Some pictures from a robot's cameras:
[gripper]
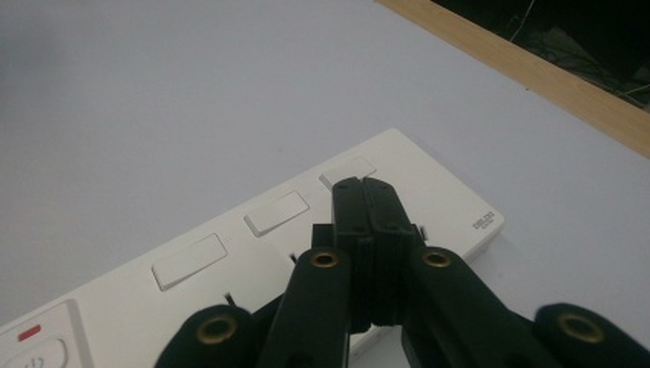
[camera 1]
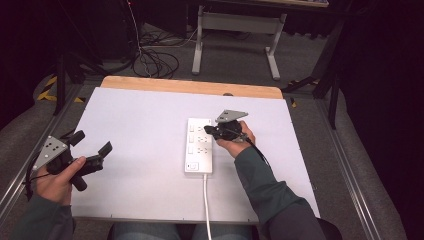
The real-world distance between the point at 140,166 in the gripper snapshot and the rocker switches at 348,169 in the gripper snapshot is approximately 13.4 centimetres.
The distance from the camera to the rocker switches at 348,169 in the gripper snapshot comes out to 18.6 centimetres.
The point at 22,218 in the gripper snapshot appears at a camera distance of 18.3 centimetres.
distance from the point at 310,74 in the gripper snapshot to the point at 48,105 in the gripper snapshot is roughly 20.1 centimetres
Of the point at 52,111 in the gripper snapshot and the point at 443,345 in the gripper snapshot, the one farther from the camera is the point at 52,111 in the gripper snapshot.
